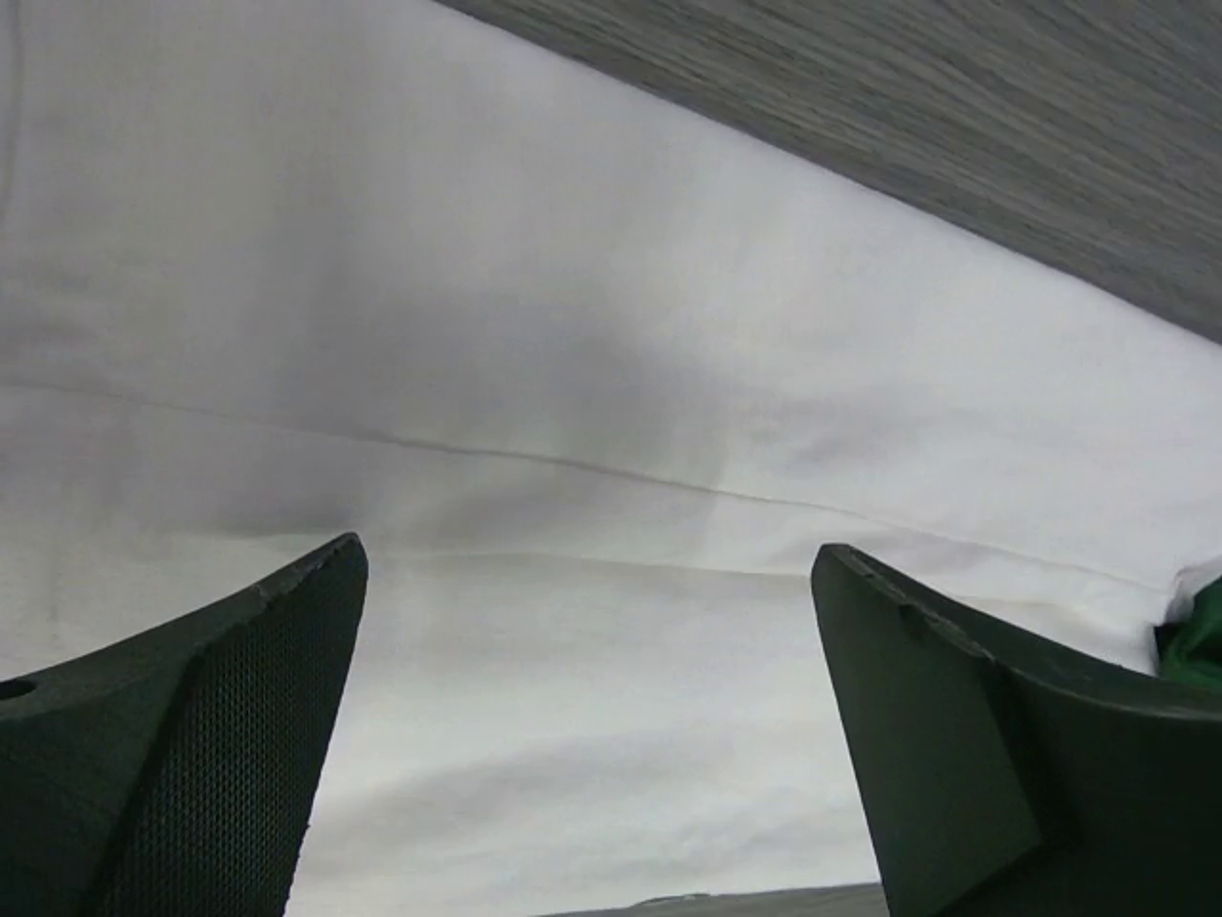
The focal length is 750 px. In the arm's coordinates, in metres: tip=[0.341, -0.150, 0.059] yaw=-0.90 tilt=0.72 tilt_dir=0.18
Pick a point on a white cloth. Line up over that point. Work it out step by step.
White cloth: at (363, 266)
Where the gripper would land: (528, 493)
Offset right in the picture ≈ -0.036 m
Offset up in the picture ≈ 0.056 m
Picture right, in the arm's axes = (cos(yaw), sin(yaw)) = (cos(-0.90), sin(-0.90)) = (0.622, -0.783)
Picture up, in the arm's axes = (-sin(yaw), cos(yaw)) = (0.783, 0.622)
Move = offset right · picture right + offset up · picture up = -0.036 · (0.622, -0.783) + 0.056 · (0.783, 0.622) = (0.021, 0.063) m
Goal = tip + move = (0.341, -0.150) + (0.021, 0.063) = (0.362, -0.087) m
Distance to move = √(0.021² + 0.063²) = 0.066 m
Lined up before the move (within 0.02 m)? 0.066 ≥ 0.02, so no
